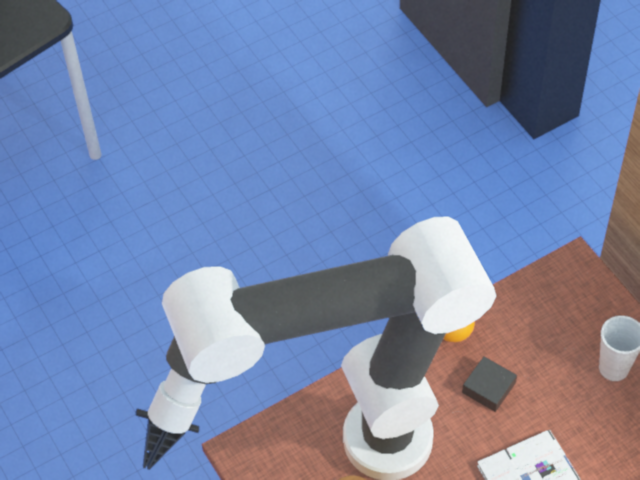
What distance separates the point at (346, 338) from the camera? ~10.5 ft
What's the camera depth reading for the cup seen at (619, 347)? ~7.8 ft
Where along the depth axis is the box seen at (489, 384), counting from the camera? ~7.7 ft
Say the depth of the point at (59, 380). ~10.4 ft
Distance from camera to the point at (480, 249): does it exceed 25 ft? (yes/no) no
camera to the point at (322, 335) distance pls ~10.5 ft
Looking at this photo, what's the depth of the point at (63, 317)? ~10.7 ft
